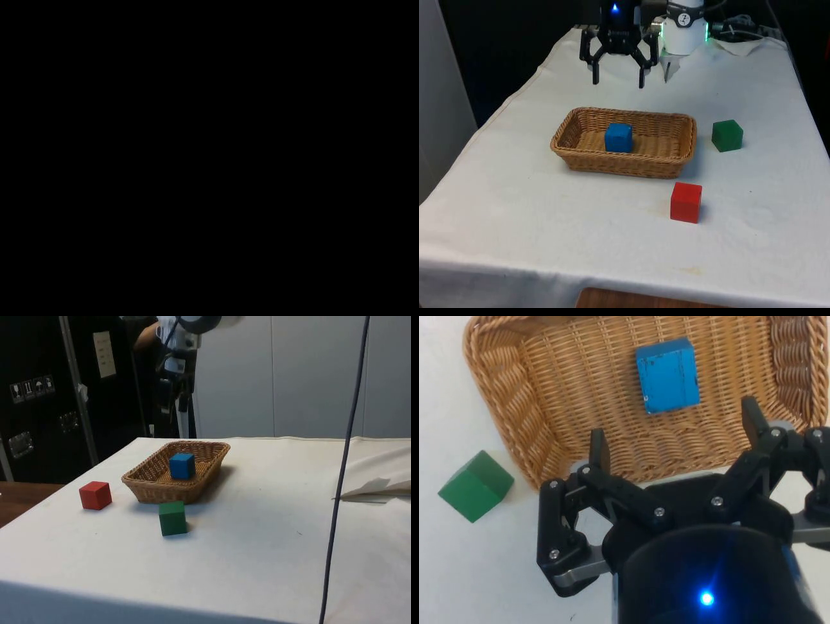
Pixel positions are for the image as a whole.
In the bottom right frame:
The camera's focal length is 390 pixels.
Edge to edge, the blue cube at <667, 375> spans 5.0 cm.
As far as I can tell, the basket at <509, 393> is 37.4 cm from the camera.
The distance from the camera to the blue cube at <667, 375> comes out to 34.2 cm.
